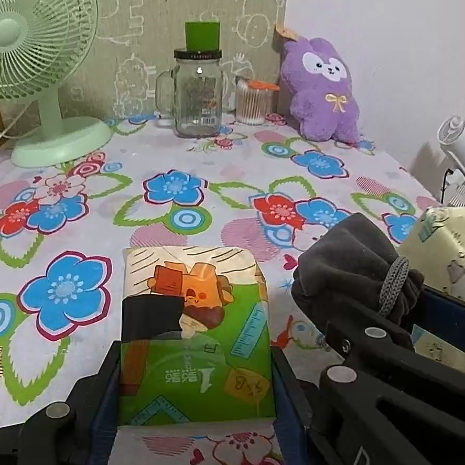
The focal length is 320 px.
Ranked by vertical place in the image, with rank 1 nearest the top edge, which of the purple plush toy or the green printed tissue pack has the higher-numbered rank? the green printed tissue pack
Is less or more of the purple plush toy found on the photo's right half than on its left half? more
If the purple plush toy were stacked directly on top of the green printed tissue pack, which way would the purple plush toy have to shift sideways in the image: left or right? left
Which of the green printed tissue pack or the purple plush toy survives longer if the picture is cropped upward from its bottom? the purple plush toy
Suppose we store range-from-camera for the green printed tissue pack and the purple plush toy. Which gets the maximum of the two ranges, the green printed tissue pack or the purple plush toy? the purple plush toy
